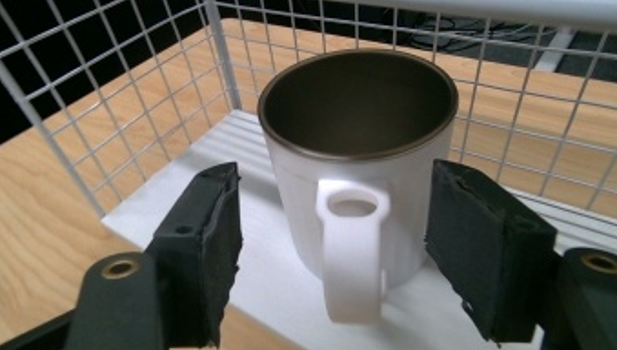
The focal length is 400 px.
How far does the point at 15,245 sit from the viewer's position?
0.968 ft

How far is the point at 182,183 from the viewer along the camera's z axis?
29.8cm

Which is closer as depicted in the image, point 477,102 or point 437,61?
point 477,102

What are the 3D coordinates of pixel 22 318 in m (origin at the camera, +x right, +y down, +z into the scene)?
(-0.181, 0.091, 0.249)

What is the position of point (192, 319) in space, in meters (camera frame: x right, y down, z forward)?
(-0.022, 0.027, 0.074)

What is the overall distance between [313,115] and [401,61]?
54mm

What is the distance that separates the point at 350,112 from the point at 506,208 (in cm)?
15.3

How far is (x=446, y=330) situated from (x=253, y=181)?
0.16 m

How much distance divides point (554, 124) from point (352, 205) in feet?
0.83

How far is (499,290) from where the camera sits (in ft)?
0.24

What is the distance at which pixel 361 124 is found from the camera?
0.740 feet

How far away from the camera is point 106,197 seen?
0.32 m

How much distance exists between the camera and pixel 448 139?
0.16m

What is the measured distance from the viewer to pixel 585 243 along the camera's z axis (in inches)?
8.70

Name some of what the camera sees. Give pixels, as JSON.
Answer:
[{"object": "rack", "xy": [101, 81]}]

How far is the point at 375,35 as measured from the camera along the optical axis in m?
1.06

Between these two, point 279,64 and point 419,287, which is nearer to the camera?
point 419,287

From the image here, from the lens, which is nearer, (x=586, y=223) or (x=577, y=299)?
(x=577, y=299)
